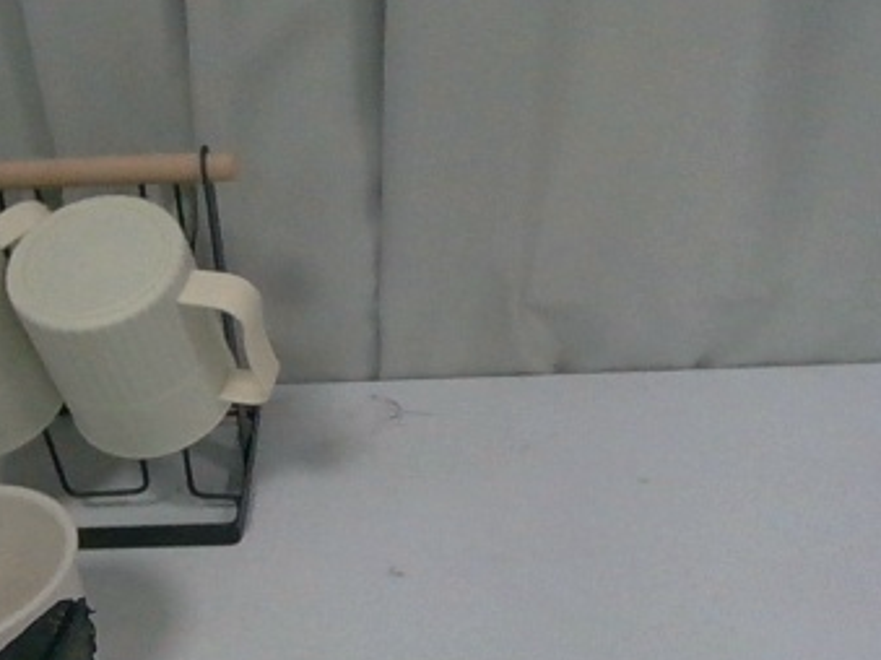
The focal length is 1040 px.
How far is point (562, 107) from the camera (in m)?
0.525
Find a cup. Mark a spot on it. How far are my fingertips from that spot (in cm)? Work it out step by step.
Where the fingertips would meet: pixel (469, 606), depth ≈ 10.0 cm
Cup: pixel (113, 297), depth ≈ 40.9 cm
Ahead = object depth - fingertip depth = 40.9 - 10.0 = 30.9 cm
Right of the fingertips ≈ -11.7 cm
Down from the fingertips ≈ -5.3 cm
Distance = sqrt(ahead^2 + right^2 + down^2) = sqrt(30.9^2 + (-11.7)^2 + (-5.3)^2) = 33.5 cm
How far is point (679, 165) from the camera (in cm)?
54.6
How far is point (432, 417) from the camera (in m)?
0.606
